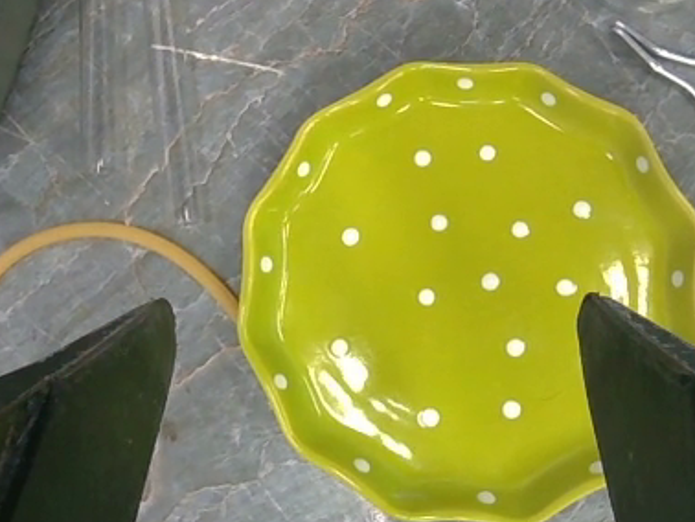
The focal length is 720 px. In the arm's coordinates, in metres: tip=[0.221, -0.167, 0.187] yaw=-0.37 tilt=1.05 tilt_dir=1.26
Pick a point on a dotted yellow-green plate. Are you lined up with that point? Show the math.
Dotted yellow-green plate: at (482, 153)
Spot straight below the gripper: (419, 336)
Offset right in the picture ≈ 0.029 m
Offset up in the picture ≈ 0.080 m
Picture right, in the arm's axes = (cos(yaw), sin(yaw)) = (cos(-0.37), sin(-0.37)) = (0.932, -0.362)
Picture up, in the arm's axes = (-sin(yaw), cos(yaw)) = (0.362, 0.932)
Move = offset right · picture right + offset up · picture up = 0.029 · (0.932, -0.362) + 0.080 · (0.362, 0.932) = (0.056, 0.064) m
Target = tip + move = (0.221, -0.167) + (0.056, 0.064) = (0.277, -0.103) m
Length of the move = √(0.056² + 0.064²) = 0.085 m
Lined up (within 0.02 m)? 0.085 ≥ 0.02, so no
